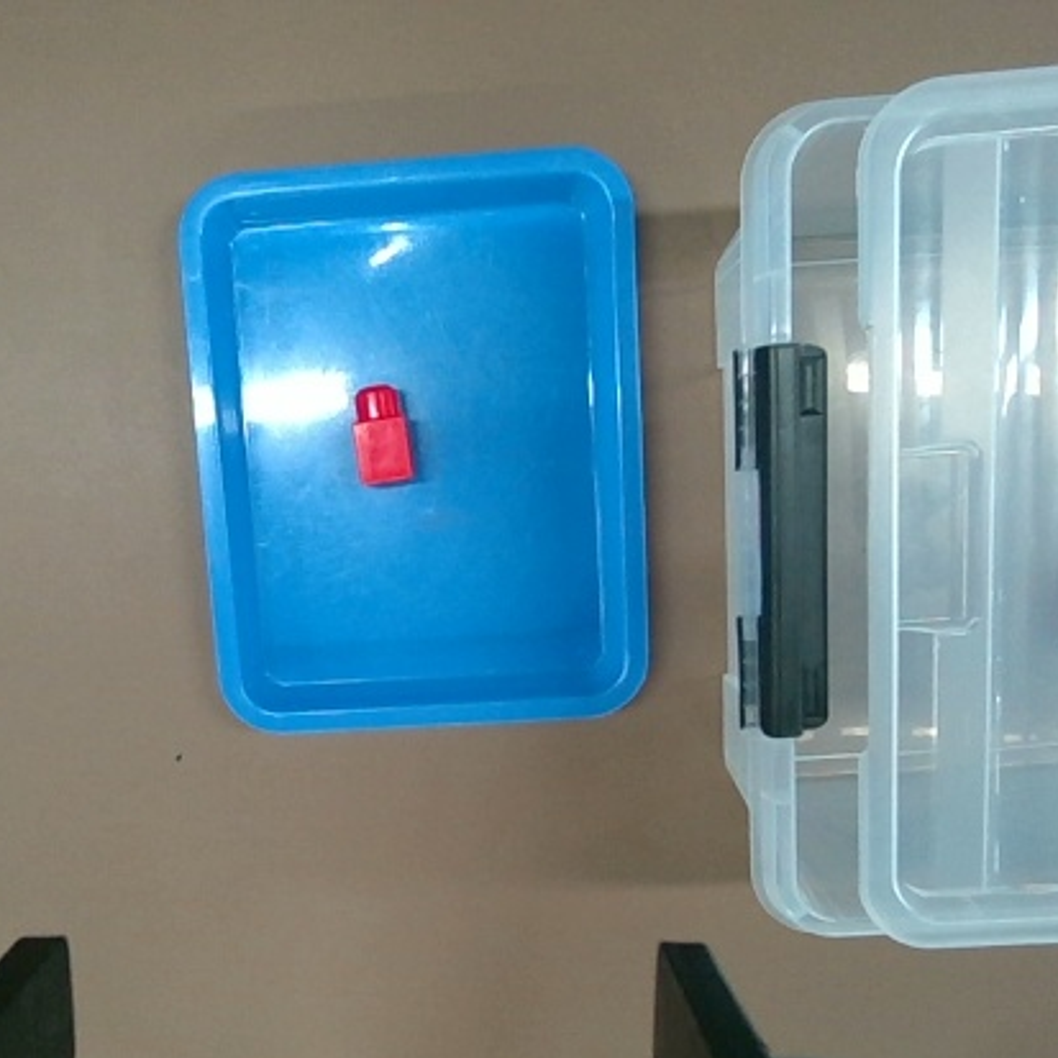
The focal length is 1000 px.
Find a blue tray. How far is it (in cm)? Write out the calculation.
Position in the image: (472, 590)
Edge pixels: (403, 161), (437, 724)
Size in pixels = √((437 − 403)² + (724 − 161)²) = 564 px
Physical size ≈ 33.3 cm
Depth = focal length × physical size ÷ size in pixels = 1000 × 33.3 ÷ 564 = 59.0 cm
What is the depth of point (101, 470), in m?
0.628
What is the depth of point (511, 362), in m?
0.609
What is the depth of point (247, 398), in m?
0.617
